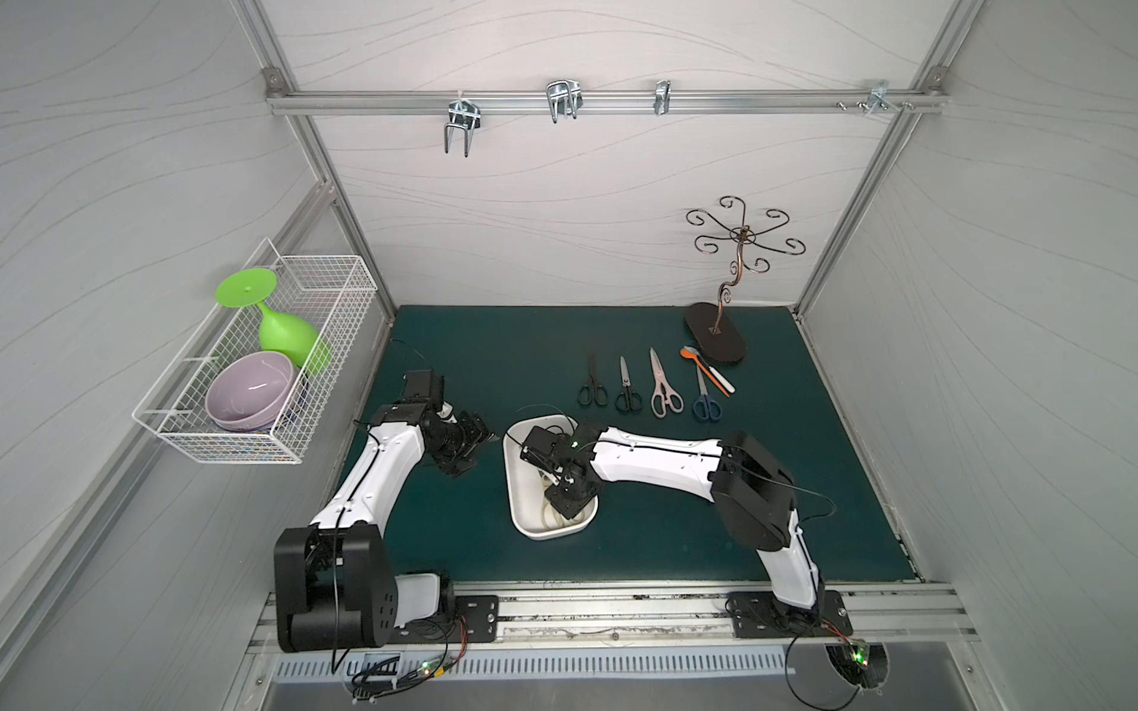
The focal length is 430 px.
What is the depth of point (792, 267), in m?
1.157
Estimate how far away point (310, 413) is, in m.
0.627
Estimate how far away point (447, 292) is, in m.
1.222
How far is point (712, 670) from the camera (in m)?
0.714
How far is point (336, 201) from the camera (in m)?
0.964
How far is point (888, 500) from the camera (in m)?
0.944
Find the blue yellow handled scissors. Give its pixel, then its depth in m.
(705, 407), 1.026 m
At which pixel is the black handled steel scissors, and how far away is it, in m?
(629, 400), 1.038 m
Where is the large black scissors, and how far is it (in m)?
(595, 392), 1.060 m
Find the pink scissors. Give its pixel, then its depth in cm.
(665, 398), 104.3 cm
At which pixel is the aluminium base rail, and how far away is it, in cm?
(648, 614), 76.9 cm
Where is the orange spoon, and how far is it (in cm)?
(684, 353), 113.9 cm
